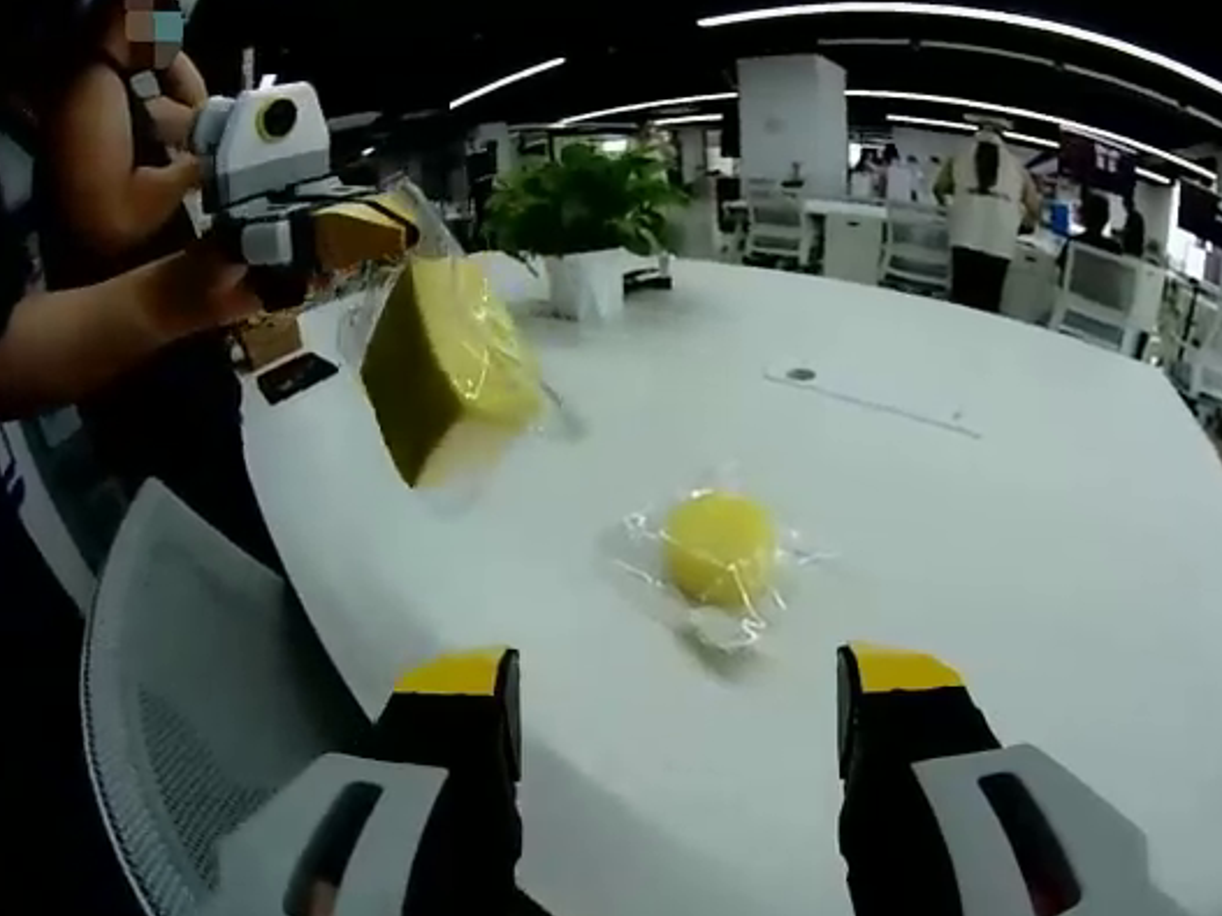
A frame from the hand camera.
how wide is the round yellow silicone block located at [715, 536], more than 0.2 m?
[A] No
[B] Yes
A
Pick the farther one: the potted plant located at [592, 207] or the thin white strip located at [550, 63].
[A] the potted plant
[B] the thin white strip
B
